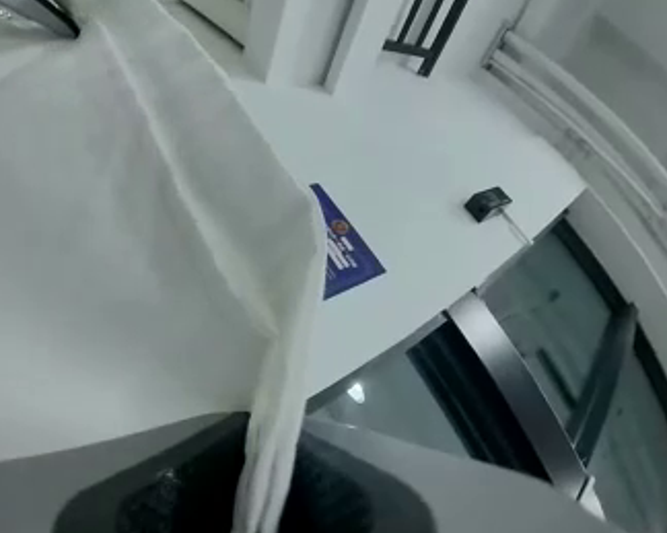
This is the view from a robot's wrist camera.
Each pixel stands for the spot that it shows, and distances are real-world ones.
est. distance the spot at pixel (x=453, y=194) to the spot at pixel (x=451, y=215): 5.2 in
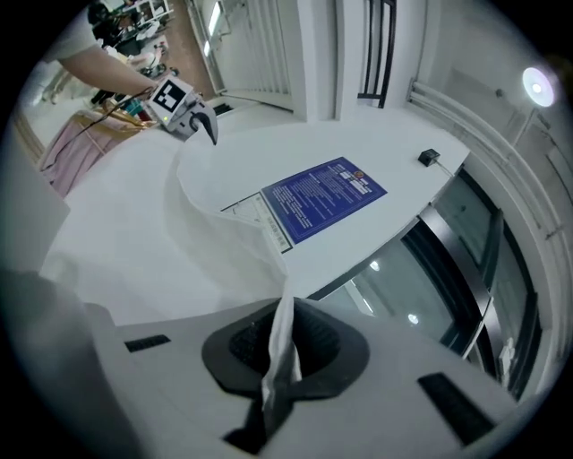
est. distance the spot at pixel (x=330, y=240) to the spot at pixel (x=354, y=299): 18.8 in
